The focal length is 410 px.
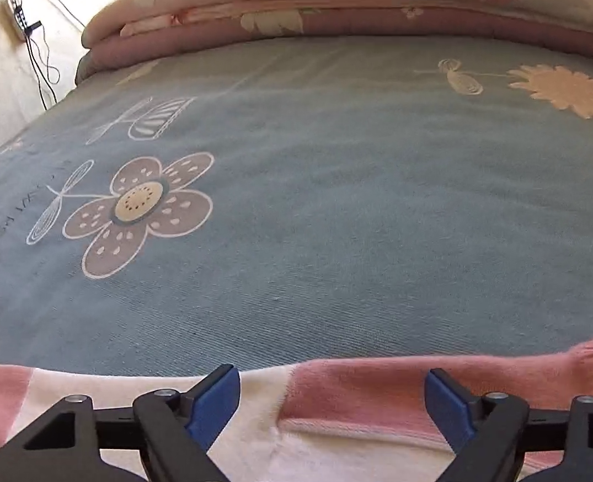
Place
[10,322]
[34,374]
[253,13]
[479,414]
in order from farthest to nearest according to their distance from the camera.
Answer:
[253,13] > [10,322] > [34,374] > [479,414]

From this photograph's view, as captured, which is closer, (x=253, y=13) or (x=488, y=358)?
(x=488, y=358)

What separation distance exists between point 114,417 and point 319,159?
0.284m

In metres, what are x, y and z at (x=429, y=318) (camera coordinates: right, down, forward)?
(0.069, 0.040, 0.205)

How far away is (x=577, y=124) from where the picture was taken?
1.031 feet

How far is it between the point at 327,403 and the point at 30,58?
1684 millimetres

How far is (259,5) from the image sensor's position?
67.5 cm

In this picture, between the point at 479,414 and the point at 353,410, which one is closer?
the point at 479,414

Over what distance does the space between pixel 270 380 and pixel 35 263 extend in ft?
0.949

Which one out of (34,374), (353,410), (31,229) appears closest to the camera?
(353,410)

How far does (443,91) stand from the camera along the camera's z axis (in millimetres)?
398

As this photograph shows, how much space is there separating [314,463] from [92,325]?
0.188 m

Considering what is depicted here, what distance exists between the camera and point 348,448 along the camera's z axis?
0.158m

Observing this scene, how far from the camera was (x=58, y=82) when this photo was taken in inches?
53.73

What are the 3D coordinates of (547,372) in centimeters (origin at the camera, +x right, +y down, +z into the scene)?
(11.5, 5.9, 15.6)

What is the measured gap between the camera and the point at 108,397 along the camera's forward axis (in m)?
0.202

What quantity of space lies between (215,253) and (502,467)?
0.246 metres

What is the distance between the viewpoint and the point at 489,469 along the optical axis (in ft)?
0.187

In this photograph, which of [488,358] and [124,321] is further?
[124,321]

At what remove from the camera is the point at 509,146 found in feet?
0.994

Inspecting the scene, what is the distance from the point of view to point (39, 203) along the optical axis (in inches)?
16.80

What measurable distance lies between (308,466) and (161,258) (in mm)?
193

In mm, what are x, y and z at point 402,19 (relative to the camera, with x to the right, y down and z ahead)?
(156, -352, 564)
